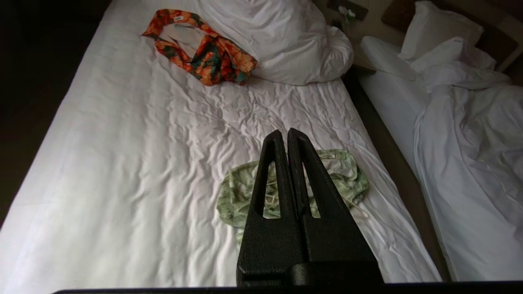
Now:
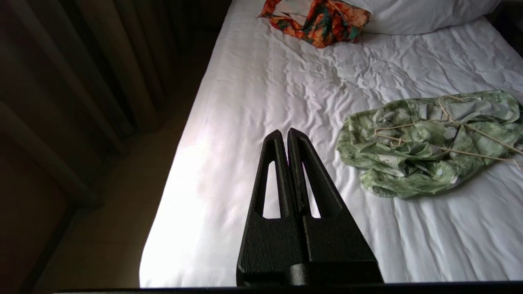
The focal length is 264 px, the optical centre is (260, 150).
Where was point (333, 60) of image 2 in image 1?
[219, 101]
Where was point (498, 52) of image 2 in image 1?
[347, 112]
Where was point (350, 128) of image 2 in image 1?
[231, 185]
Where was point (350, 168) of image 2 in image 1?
[228, 227]
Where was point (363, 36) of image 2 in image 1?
[249, 79]
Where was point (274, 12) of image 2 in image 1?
[161, 35]
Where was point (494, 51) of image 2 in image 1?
[344, 111]
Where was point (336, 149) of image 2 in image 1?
[215, 207]
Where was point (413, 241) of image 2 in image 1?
out of view
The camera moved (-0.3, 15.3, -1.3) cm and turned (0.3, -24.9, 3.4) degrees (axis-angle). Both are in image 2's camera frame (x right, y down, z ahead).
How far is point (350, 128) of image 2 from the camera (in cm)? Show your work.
In image 1: (231, 185)
Lens distortion: small
Corrected for the turn = (231, 185) rotated by (-0.3, 24.9, -3.4) degrees = (351, 186)
Disparity in y = 186 - 128 = 58 px
Pixels from centre = 186 - 150 = 36 px
Depth = (focal length * move down - pixels from centre * move ahead) / disparity = (264 * 15.3 - 36 * (-1.3)) / 58 = (4039.2 - (-46.8)) / 58 = 4086 / 58 = 70.4 cm
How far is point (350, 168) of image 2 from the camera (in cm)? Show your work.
In image 1: (228, 227)
Lens distortion: small
Corrected for the turn = (228, 227) rotated by (-0.3, 24.9, -3.4) degrees = (351, 231)
Disparity in y = 231 - 168 = 63 px
Pixels from centre = 231 - 150 = 81 px
Depth = (focal length * move down - pixels from centre * move ahead) / disparity = (264 * 15.3 - 81 * (-1.3)) / 63 = (4039.2 - (-105.3)) / 63 = 4144.5 / 63 = 65.8 cm
